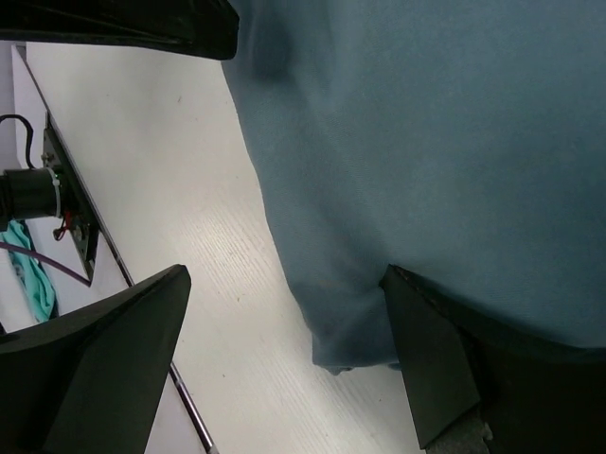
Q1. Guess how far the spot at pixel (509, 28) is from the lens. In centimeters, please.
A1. 10.3 cm

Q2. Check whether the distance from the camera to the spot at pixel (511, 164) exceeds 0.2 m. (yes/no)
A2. No

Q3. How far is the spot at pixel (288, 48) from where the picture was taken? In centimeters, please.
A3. 16.3 cm

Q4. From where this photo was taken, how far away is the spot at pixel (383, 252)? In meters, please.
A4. 0.146 m

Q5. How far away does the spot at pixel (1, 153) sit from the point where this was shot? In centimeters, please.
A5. 69.0 cm

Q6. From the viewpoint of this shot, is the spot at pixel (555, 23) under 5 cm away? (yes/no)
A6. No

